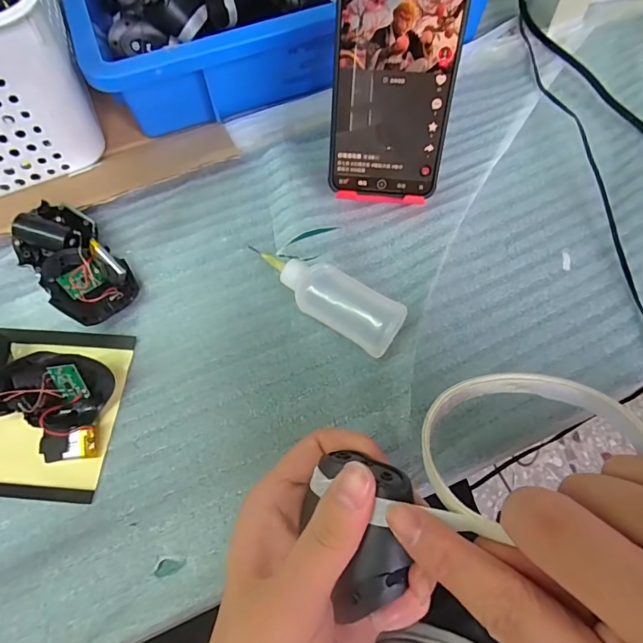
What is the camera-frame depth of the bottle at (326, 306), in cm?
29.1
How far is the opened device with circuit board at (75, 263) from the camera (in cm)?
31.0
